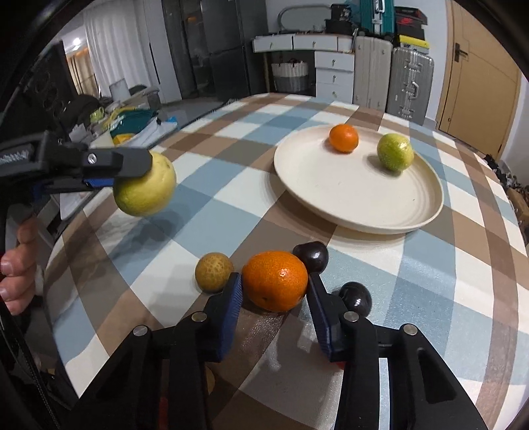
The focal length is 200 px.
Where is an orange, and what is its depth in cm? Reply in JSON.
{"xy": [274, 281], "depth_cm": 10.6}
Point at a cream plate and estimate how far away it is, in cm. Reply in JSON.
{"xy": [347, 205], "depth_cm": 18.8}
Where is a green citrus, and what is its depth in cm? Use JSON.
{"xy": [395, 152], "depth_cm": 19.0}
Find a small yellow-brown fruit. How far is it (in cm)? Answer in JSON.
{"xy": [214, 272], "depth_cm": 13.0}
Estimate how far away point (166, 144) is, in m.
0.335
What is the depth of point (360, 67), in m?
1.126
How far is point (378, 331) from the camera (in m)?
0.069
